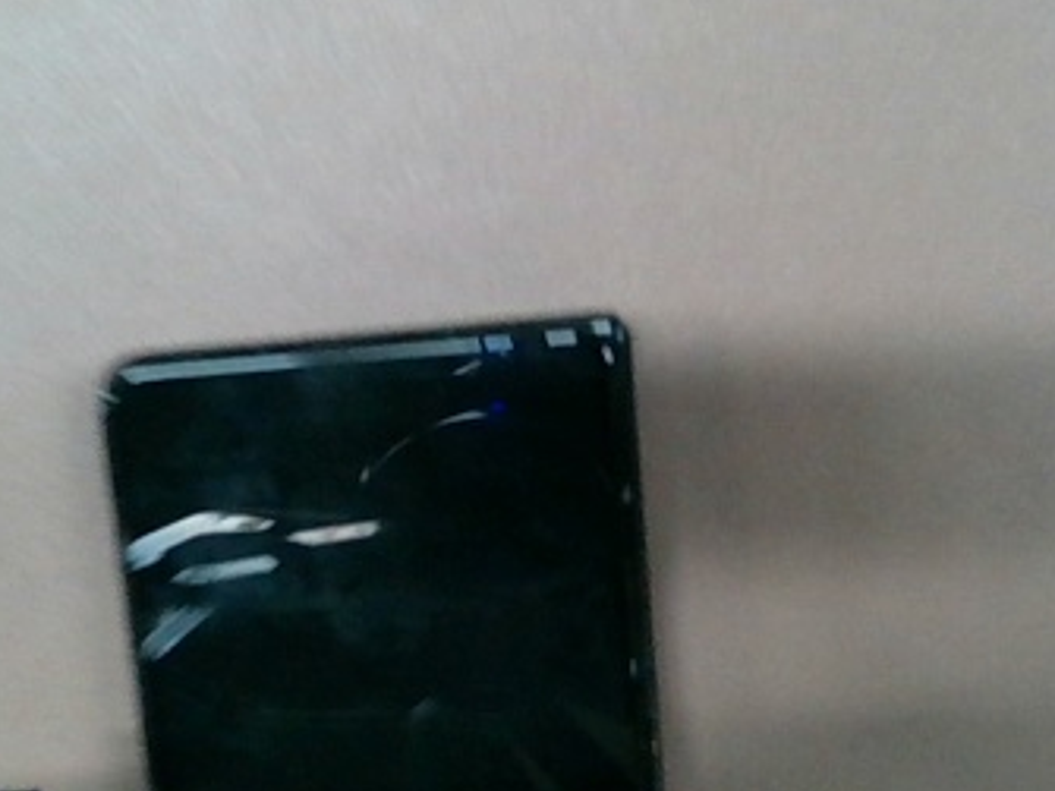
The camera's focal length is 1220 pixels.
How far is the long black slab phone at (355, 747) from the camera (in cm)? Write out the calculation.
Physical span ~ 7.2 cm
Opposite edges: (149, 764), (658, 723)
Span in the image = sqrt((658 - 149)**2 + (764 - 723)**2) = 511 px
Distance from the camera = focal length * physical span / span in the image = 1220 * 7.2 / 511 = 17.2 cm
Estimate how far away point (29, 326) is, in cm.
17.0
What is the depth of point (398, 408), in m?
0.166
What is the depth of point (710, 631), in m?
0.175
